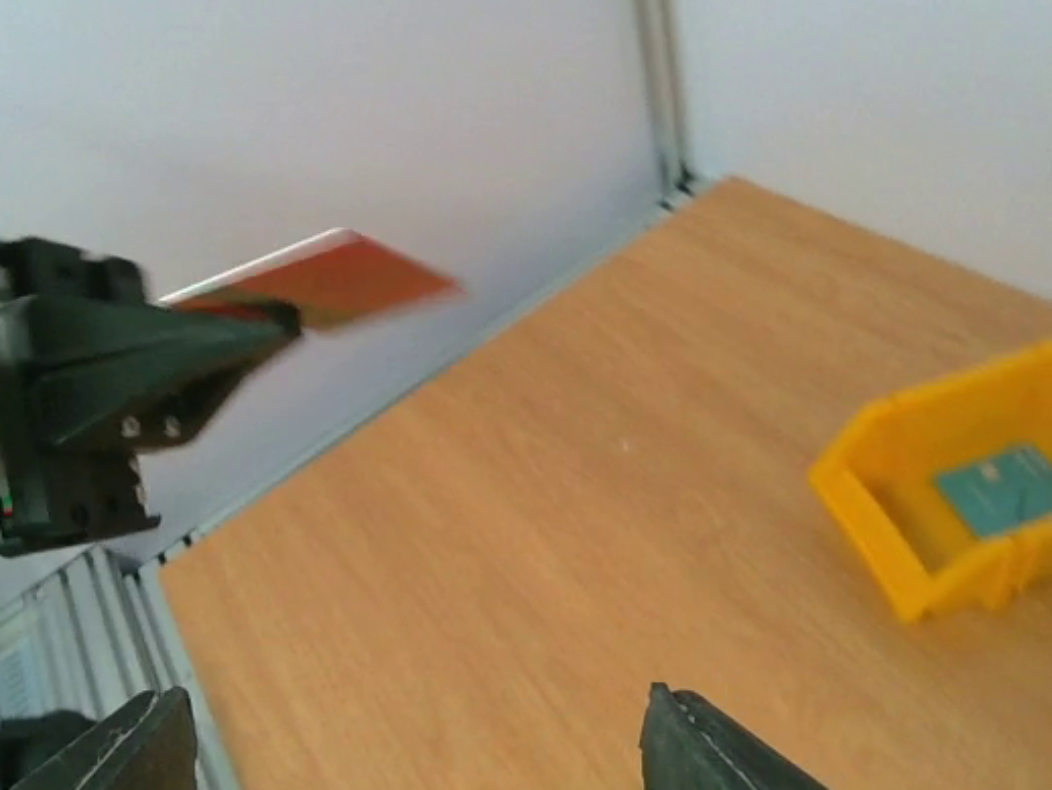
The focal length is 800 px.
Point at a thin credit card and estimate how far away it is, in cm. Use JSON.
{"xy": [340, 277], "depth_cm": 22.1}
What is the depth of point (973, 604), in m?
0.480
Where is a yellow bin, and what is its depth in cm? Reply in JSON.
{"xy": [943, 484], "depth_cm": 52.8}
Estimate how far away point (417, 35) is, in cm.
66.1
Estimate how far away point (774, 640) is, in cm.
51.0
